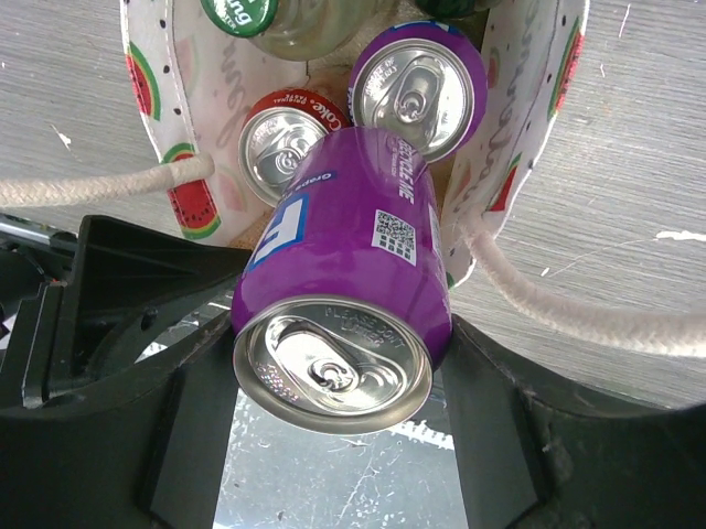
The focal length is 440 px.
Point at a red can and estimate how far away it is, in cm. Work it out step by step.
Position in the image: (281, 138)
Edge pixels: (245, 177), (319, 95)
Size in the image = sqrt((319 - 245)^2 + (177 - 95)^2) = 110 px
Real size: about 5.6 cm
Depth = focal length * real size / size in the image = 440 * 5.6 / 110 = 22.4 cm
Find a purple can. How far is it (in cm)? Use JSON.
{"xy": [348, 231], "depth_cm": 11.3}
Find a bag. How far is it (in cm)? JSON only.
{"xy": [166, 132], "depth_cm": 20.5}
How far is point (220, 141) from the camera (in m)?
0.240
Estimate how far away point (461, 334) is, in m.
0.119
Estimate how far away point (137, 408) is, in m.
0.073
